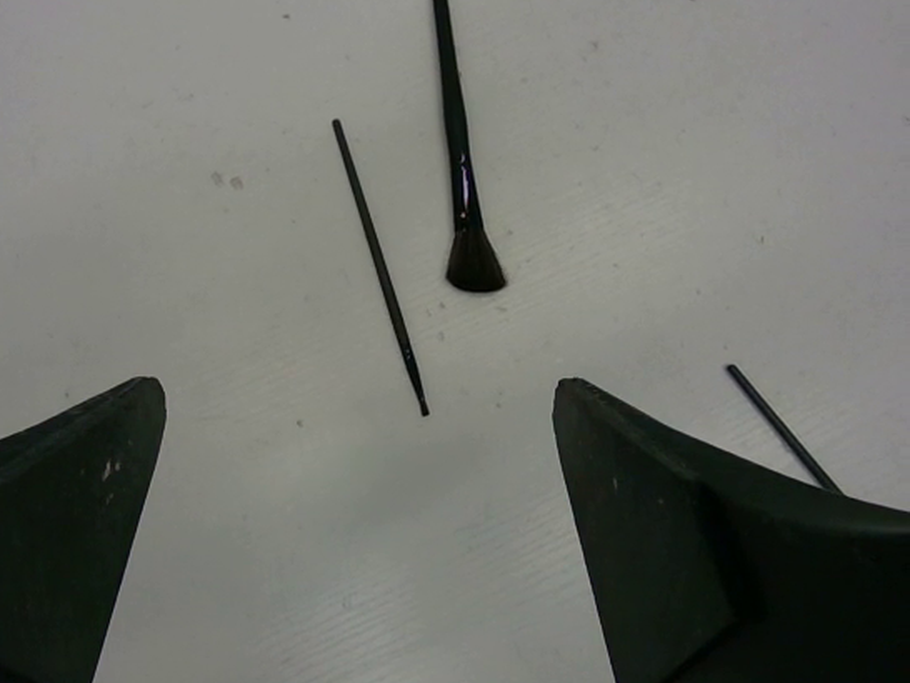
[request] Moving the center of a region of interest from the thin black rod at <337, 127> over to the black brush at <474, 270>, is the horizontal move to the left or right?
[reply] right
[request] If you crop this photo a little at a time from the top edge, which of the thin black rod at <337, 127> or the black brush at <474, 270> gets cut off first?
[reply] the thin black rod
